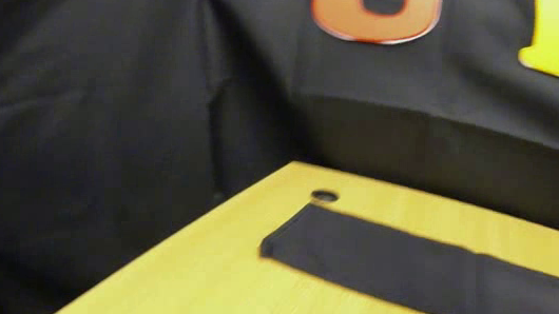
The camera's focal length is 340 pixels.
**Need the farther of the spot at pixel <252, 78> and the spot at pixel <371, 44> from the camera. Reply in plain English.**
Farther: the spot at pixel <252, 78>

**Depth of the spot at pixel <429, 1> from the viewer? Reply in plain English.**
About 57.6 centimetres from the camera.

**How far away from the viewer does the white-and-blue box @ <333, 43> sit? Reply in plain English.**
This image doesn't seem to have a white-and-blue box in it.

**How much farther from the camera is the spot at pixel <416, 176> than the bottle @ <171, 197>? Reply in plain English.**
I can't answer that: there isn't a bottle in the photo.

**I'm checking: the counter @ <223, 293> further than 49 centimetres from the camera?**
no

